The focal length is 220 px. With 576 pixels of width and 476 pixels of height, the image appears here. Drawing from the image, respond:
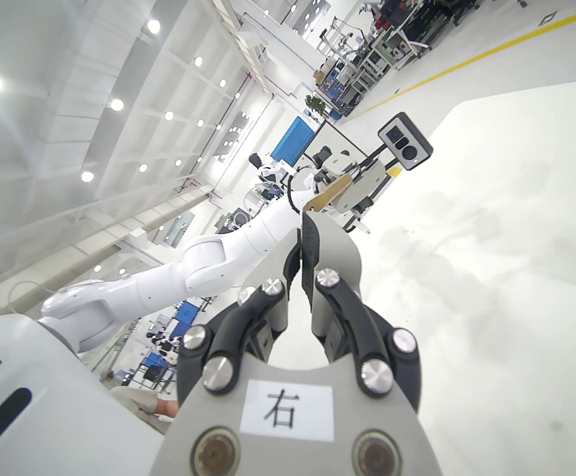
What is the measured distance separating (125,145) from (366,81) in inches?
229.01

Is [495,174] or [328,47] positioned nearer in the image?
[495,174]

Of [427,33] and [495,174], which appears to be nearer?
[495,174]

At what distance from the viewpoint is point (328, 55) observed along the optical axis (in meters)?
5.075

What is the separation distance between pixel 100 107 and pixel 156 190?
112.98 inches

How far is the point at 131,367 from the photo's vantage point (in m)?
4.338

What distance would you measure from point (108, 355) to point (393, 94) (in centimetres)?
789.4

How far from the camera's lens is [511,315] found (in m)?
0.225

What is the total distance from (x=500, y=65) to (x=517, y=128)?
221.3 centimetres

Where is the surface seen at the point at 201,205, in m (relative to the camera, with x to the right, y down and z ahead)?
(-2.563, -0.637, 6.075)

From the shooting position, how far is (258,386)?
0.061 metres

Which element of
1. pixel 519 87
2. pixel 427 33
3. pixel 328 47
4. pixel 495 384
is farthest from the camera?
pixel 328 47

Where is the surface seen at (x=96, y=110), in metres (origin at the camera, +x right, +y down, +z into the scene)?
(-2.771, -1.653, 2.780)

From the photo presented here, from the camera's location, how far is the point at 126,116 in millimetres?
3330

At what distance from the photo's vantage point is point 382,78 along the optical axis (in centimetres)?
560.3

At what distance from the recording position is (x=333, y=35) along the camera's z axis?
4.895 m

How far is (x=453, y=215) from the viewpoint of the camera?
37.7cm

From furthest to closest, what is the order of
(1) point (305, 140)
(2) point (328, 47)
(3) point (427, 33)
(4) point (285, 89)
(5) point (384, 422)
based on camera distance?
(4) point (285, 89)
(2) point (328, 47)
(3) point (427, 33)
(1) point (305, 140)
(5) point (384, 422)

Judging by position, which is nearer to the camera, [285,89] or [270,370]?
[270,370]

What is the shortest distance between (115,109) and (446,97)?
4.470m

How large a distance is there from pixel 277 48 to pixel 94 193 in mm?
4879

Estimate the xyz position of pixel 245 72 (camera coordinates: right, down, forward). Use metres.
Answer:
(-1.342, -4.438, 5.970)

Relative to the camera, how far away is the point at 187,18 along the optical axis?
322.4cm
